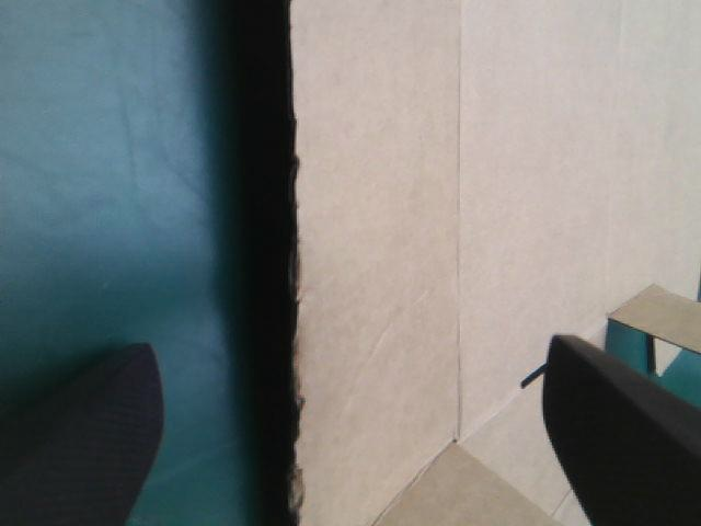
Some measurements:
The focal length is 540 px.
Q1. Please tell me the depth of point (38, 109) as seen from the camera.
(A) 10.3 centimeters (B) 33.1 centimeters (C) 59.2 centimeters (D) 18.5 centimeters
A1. A

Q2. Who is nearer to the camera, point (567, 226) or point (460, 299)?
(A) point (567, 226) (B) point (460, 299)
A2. B

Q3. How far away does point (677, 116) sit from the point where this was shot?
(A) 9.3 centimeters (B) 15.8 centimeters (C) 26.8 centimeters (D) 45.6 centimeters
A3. D

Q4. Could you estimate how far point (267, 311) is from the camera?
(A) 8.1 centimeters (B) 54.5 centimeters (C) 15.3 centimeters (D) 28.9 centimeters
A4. C

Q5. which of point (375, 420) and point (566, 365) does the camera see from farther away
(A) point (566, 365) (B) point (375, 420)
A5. B

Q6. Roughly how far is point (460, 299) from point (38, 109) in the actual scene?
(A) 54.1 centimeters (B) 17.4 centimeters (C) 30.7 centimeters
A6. B

